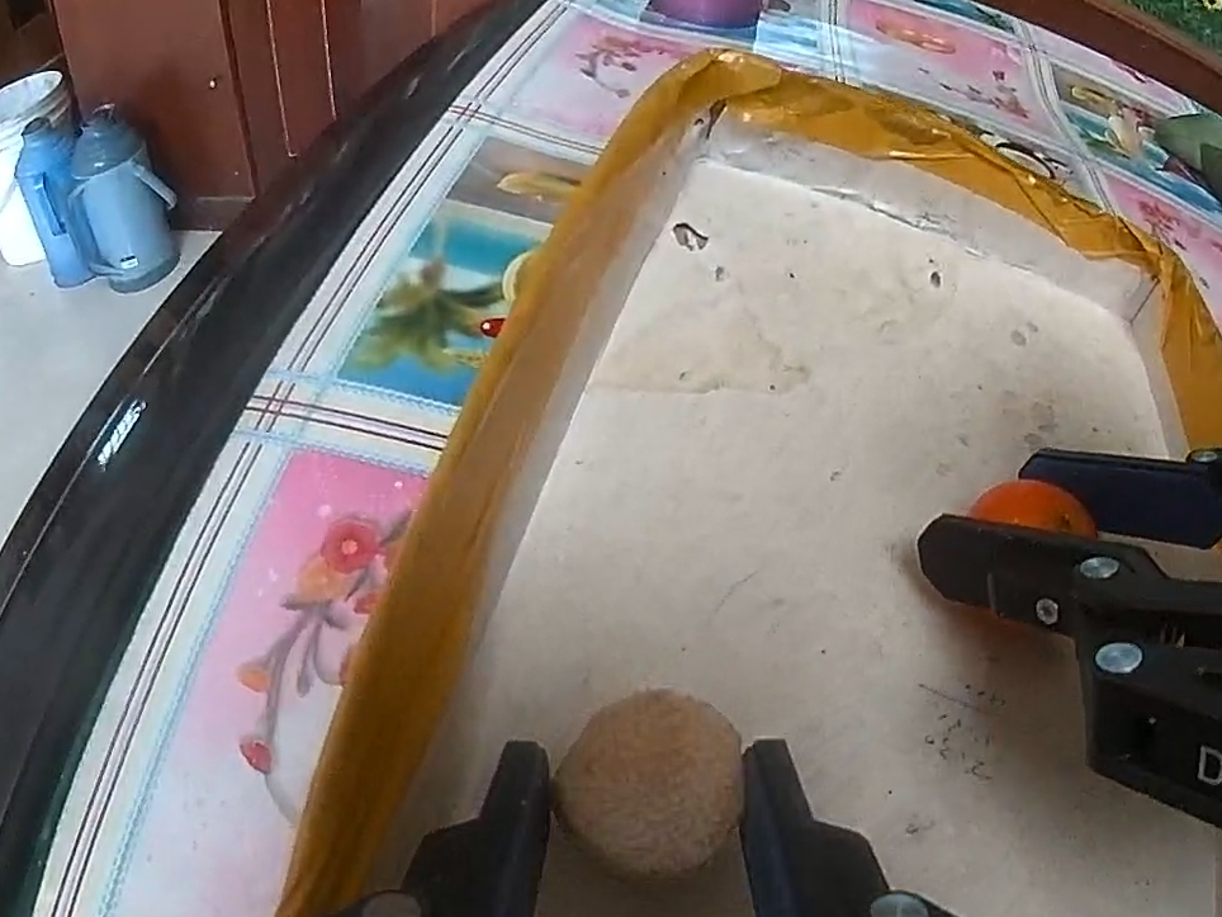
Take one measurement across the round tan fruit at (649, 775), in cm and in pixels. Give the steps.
Real span ≈ 3.0 cm
Endpoints: (649, 690), (649, 880)
Apparent span = 880 - 690 = 190 px
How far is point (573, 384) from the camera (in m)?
0.173
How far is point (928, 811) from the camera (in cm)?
14.2
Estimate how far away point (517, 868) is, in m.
0.090
